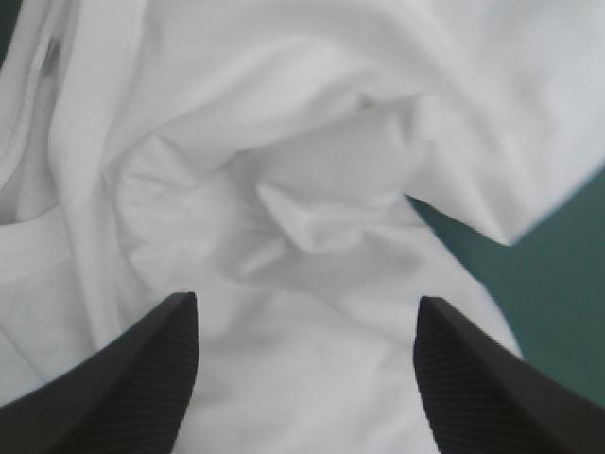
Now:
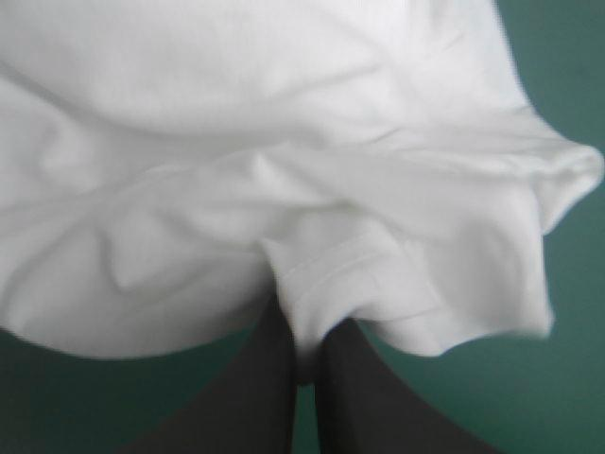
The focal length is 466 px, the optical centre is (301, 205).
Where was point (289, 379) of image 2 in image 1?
on the gripper
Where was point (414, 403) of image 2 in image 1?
on the gripper
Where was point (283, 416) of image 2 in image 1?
on the gripper
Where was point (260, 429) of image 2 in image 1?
on the gripper
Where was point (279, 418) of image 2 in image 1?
on the gripper
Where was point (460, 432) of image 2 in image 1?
on the gripper
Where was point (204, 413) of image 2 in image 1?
on the gripper
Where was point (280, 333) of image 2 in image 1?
on the gripper
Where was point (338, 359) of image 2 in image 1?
on the gripper
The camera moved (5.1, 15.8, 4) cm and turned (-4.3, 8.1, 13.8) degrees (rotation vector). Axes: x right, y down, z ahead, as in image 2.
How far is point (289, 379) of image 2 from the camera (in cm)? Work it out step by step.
In image 1: it moves with the camera, so can't triangulate
Depth by eye ≈ 8.8 cm
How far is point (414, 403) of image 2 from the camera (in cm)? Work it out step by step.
In image 1: it moves with the camera, so can't triangulate
Depth by eye ≈ 7.3 cm
